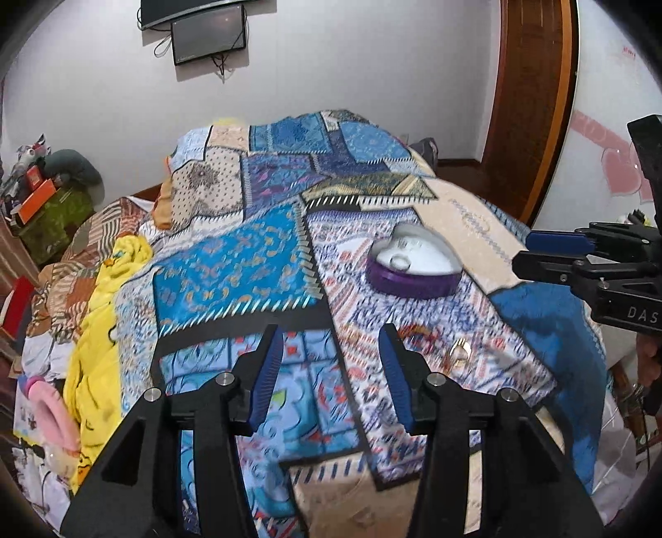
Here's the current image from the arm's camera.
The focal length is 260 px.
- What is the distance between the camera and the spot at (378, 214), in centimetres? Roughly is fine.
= 37
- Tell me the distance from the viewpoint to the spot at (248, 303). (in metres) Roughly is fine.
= 0.24
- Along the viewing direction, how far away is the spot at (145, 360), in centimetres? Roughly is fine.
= 23
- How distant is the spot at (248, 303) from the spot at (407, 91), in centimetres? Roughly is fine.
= 181
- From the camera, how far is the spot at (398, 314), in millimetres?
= 237
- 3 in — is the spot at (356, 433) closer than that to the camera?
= no
